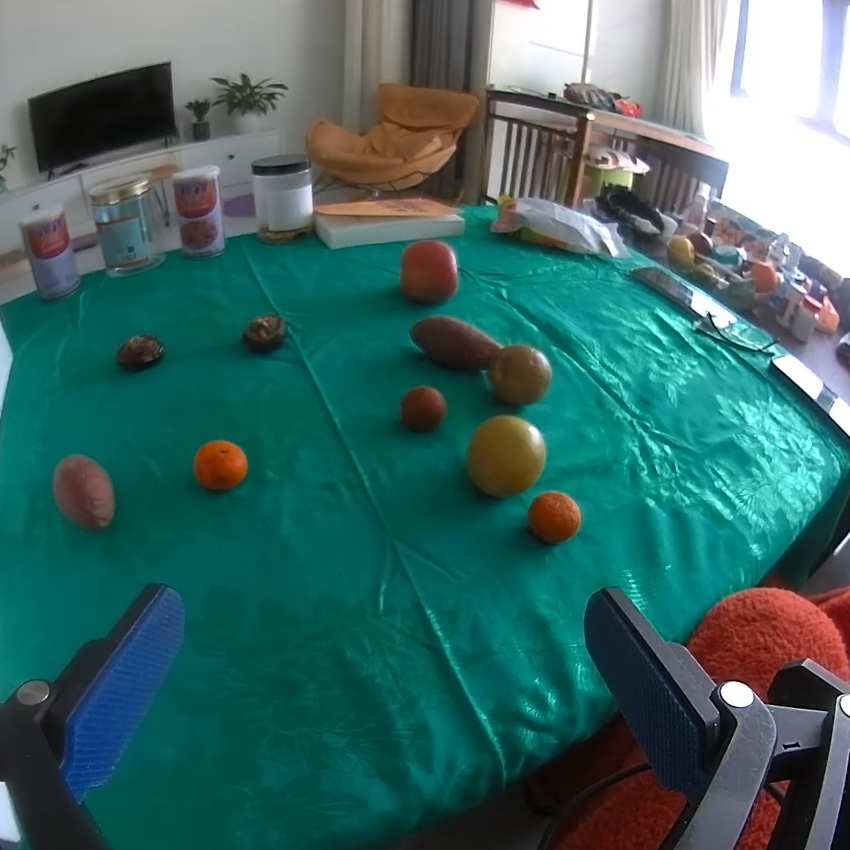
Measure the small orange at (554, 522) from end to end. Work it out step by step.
Physical size ≈ 3.1 cm
Edge pixels: (554, 491), (554, 544)
Size in the image = 544 - 491 = 53 px
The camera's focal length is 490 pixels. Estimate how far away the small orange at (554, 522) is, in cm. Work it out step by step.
Distance from the camera = focal length · physical size / size in the image = 490 · 3.1 / 53 = 28.7 cm
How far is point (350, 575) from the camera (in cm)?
26.2
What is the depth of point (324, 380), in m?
0.390
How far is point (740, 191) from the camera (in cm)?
210.2
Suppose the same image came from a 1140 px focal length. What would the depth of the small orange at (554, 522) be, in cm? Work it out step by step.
Distance from the camera = focal length · physical size / size in the image = 1140 · 3.1 / 53 = 66.7 cm
